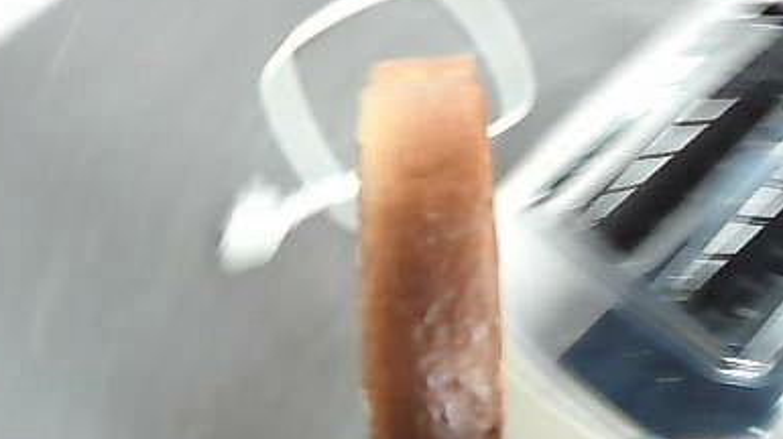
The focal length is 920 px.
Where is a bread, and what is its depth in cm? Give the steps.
Location: (430, 275)
Endpoints: (362, 291), (496, 287)
Size in pixels = sqrt((496 - 362)^2 + (291 - 287)^2) = 134 px
True size ≈ 1.6 cm
Distance from the camera = focal length * true size / size in pixels = 920 * 1.6 / 134 = 11.0 cm
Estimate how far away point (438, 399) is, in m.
0.110
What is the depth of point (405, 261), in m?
0.111
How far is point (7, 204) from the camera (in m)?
0.638
